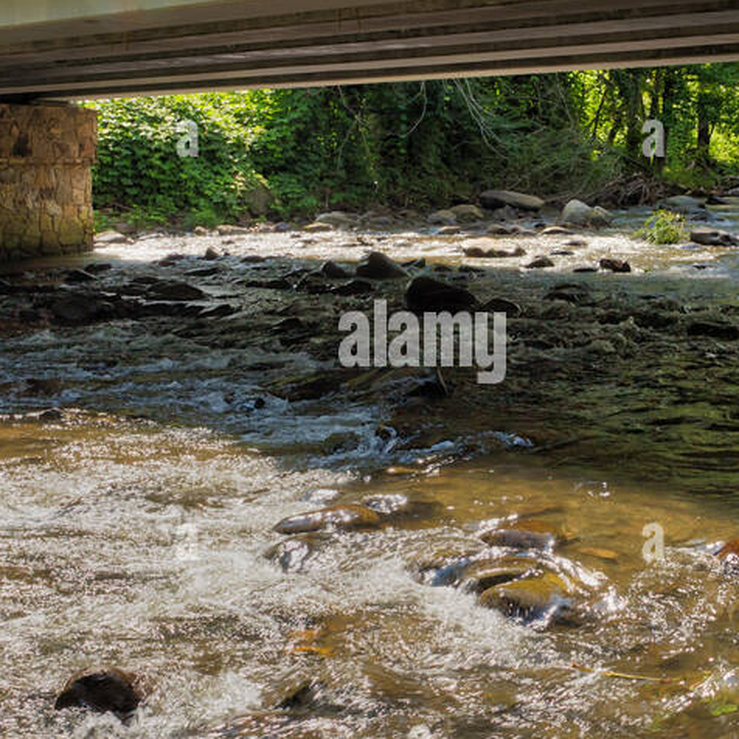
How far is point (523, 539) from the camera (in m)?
5.746
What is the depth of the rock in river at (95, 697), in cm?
411.3
